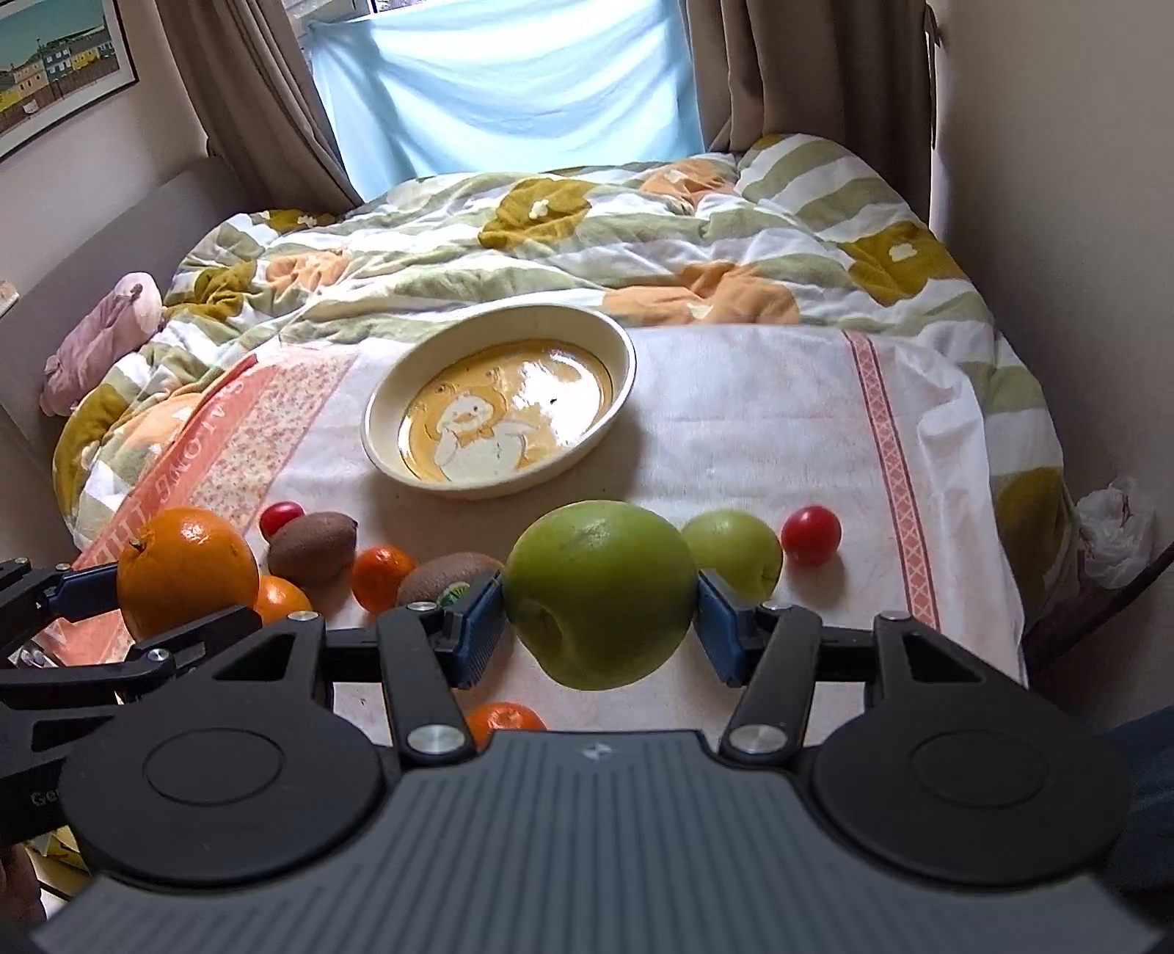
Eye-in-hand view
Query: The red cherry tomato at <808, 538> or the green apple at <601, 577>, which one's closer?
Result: the green apple
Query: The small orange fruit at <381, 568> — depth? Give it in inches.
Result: 11.0 inches
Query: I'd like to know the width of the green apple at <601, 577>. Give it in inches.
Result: 1.8 inches
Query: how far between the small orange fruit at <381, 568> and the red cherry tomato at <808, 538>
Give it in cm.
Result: 22.7 centimetres
